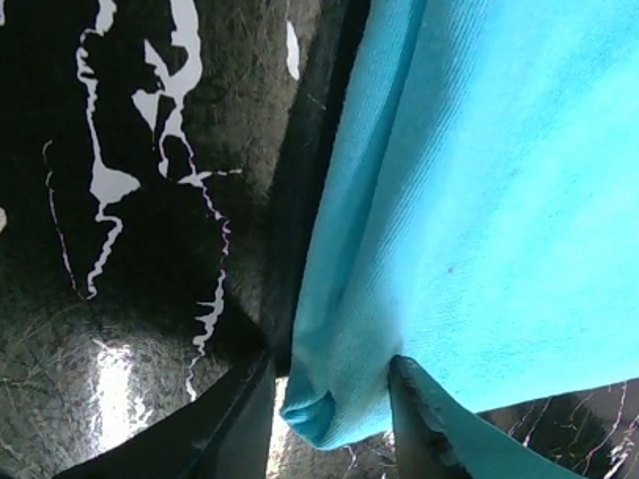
- Judging from the image, how far is pixel 3,24 from pixel 336,62, in mm? Use a full sentence.
- The distance of pixel 3,24 from pixel 336,62 is about 54 mm.
- Tell me if pixel 3,24 is beyond 180 mm from the camera. True or false?
- False
- I'd like the distance from the camera to pixel 25,238. (Unit: mm) Use a full sentence.
- Pixel 25,238 is at a depth of 109 mm.
- How far does pixel 216,339 lie from the point of view of this shot, in mm? Use a full sentence.
- The distance between the camera and pixel 216,339 comes out to 140 mm.
- How far into the scene is pixel 336,62, counting from the camera, in mm? Use a full sentence.
- The camera depth at pixel 336,62 is 116 mm.
- Could you estimate how far pixel 342,60 is from the camera, in mm? Use a full sentence.
- Measured from the camera, pixel 342,60 is 116 mm away.
- In three-dimensional space, how far apart are pixel 25,238 and pixel 375,226, in mm? Use a full sentence.
- distance from pixel 25,238 to pixel 375,226 is roughly 65 mm
